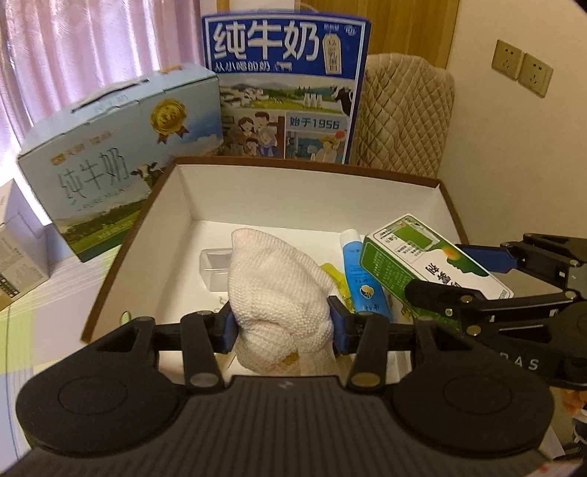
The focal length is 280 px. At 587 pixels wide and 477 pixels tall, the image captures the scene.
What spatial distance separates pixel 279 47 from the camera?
0.304 meters

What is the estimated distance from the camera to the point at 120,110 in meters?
0.241

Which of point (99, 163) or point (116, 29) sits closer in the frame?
point (99, 163)

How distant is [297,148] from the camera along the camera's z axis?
1.410ft

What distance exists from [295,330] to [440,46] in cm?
80.2

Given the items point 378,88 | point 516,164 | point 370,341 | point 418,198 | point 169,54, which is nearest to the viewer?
point 370,341

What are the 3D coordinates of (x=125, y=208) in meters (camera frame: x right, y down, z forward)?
(-0.234, -0.041, 0.333)

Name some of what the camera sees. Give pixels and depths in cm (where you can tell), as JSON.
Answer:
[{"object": "clear plastic case", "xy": [215, 263]}, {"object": "blue tube", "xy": [362, 280], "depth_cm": 32.5}, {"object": "dark blue milk carton box", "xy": [289, 84], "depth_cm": 34.6}, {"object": "white knitted cloth", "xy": [279, 291], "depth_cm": 12.5}, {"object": "quilted beige cover", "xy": [404, 109], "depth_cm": 55.1}, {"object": "light blue milk box", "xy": [120, 155], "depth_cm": 27.8}]

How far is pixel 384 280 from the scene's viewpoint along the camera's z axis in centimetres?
19.2

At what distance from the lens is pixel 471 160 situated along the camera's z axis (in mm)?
673

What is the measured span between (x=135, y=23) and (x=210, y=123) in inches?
37.76

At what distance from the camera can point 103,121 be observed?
0.772ft

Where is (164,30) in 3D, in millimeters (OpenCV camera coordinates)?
(-519, -845, 790)

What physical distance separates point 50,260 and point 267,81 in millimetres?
455

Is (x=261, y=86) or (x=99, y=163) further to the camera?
(x=261, y=86)

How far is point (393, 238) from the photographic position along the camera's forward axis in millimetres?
193

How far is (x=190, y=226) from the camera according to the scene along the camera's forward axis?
0.386 meters

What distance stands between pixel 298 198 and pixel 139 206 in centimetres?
22.5
